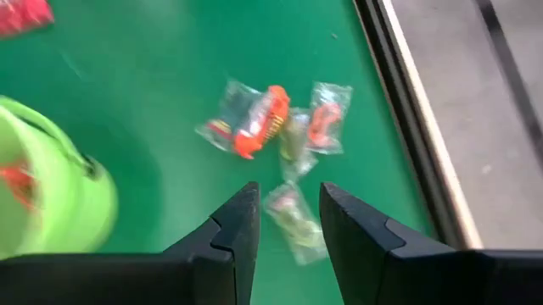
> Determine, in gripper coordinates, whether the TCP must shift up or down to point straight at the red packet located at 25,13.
Up.
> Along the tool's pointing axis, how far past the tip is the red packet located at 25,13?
Approximately 0.222 metres.
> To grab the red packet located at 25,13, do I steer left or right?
Left.
